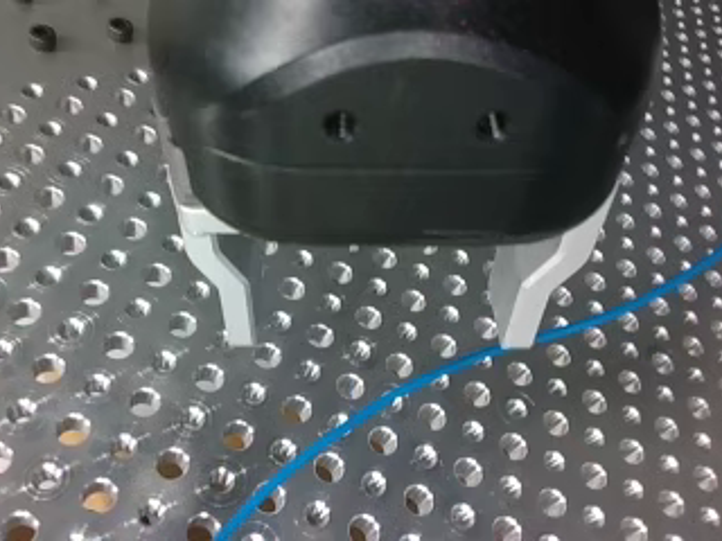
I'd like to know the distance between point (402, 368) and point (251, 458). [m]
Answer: 0.061 m
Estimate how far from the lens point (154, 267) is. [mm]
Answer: 221 mm
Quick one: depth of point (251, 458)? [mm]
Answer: 193 mm
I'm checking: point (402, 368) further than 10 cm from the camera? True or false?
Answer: true
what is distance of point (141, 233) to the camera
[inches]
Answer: 8.9 in
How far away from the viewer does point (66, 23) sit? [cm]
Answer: 27.3 cm
